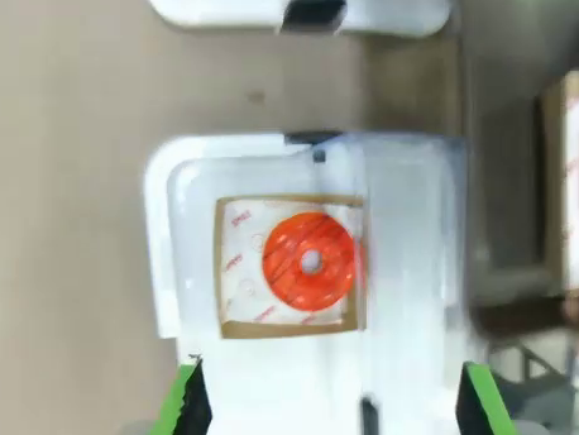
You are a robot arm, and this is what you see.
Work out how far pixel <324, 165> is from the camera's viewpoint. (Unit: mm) 428 millimeters
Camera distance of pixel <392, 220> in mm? 453 millimeters
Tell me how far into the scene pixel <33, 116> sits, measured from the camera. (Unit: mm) 390 millimeters
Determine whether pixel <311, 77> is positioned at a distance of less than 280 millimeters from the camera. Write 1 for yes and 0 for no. 0
